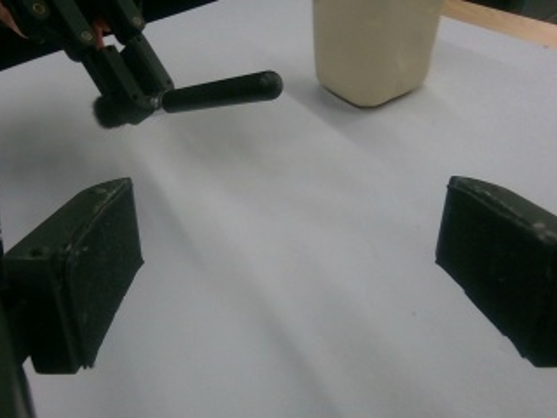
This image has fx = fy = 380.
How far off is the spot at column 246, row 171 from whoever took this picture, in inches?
Approx. 11.4 inches.
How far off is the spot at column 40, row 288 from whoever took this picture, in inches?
Approx. 2.6 inches.
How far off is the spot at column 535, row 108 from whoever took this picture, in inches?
Approx. 12.1 inches.
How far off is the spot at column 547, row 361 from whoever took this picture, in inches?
Approx. 3.0 inches.
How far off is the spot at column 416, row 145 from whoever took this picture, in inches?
Approx. 11.4 inches.
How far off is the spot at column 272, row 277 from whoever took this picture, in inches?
Approx. 8.7 inches.
